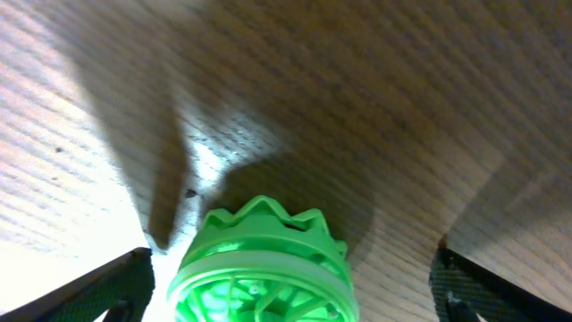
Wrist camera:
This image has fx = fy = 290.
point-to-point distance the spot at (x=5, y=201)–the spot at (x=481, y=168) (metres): 0.137
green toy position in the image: (x=262, y=267)
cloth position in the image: not in the image
